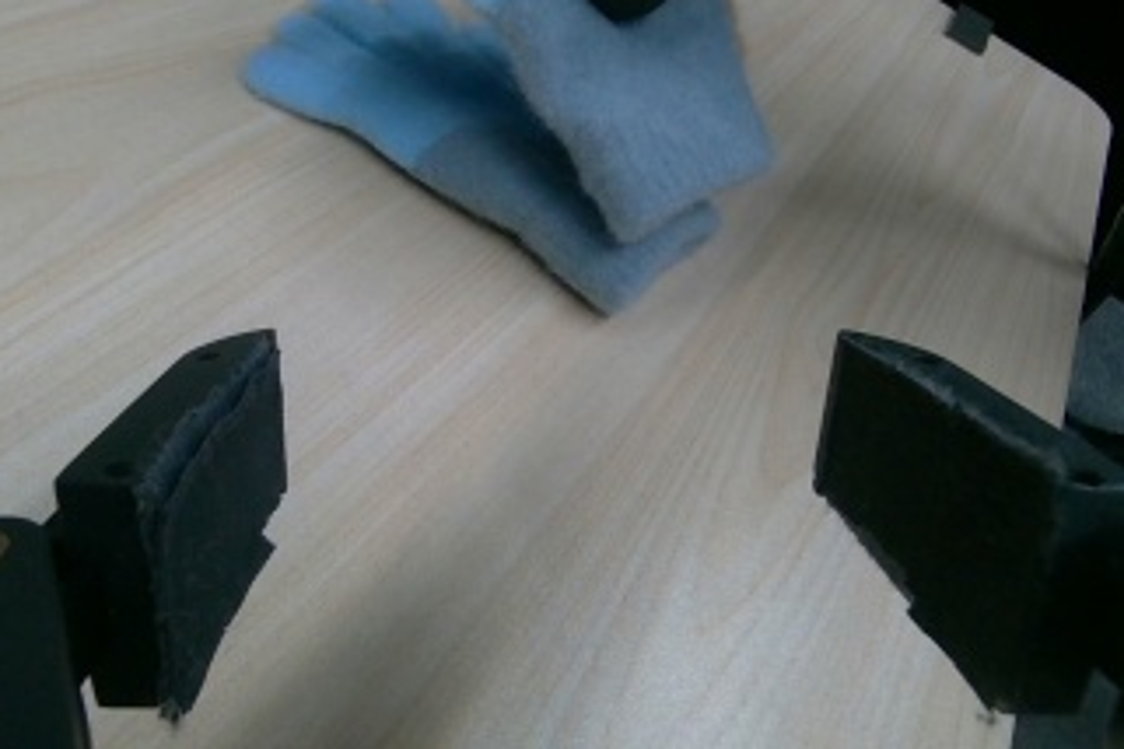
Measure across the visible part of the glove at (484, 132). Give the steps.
True span: about 13.1 cm
Endpoints: (298, 14), (680, 256)
Apparent span = sqrt((680 - 298)^2 + (256 - 14)^2) = 452 px
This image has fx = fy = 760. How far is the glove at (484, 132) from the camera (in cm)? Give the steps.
Depth = focal length * true span / apparent span = 760 * 13.1 / 452 = 22.0 cm
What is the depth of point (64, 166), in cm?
17.5
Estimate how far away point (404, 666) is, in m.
0.134
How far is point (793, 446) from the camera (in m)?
0.191
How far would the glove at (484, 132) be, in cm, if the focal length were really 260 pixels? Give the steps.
Depth = focal length * true span / apparent span = 260 * 13.1 / 452 = 7.5 cm
